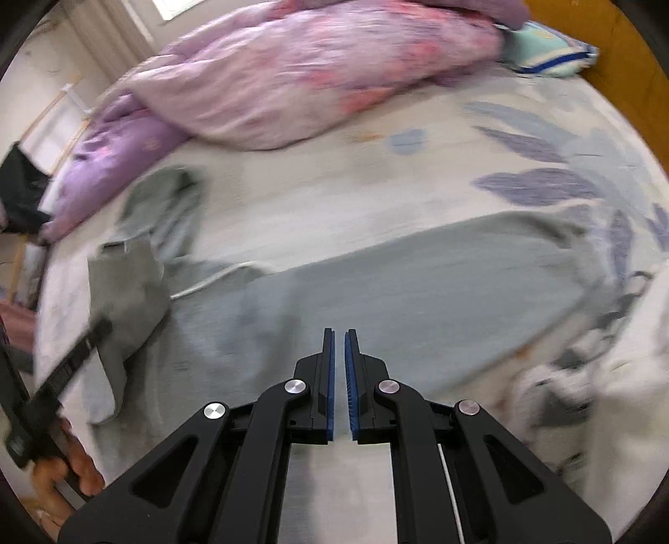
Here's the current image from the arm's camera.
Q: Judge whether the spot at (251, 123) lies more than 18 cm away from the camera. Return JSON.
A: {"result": true}
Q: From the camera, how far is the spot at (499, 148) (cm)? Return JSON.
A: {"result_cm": 31.8}
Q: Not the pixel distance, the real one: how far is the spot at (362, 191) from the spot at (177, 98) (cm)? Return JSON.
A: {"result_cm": 56.5}
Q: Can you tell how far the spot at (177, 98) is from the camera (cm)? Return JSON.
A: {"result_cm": 44.8}
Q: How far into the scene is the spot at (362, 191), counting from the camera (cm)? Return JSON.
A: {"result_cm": 34.1}
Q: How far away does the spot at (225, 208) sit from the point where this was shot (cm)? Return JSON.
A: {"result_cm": 38.8}
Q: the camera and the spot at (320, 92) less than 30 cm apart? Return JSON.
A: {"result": false}
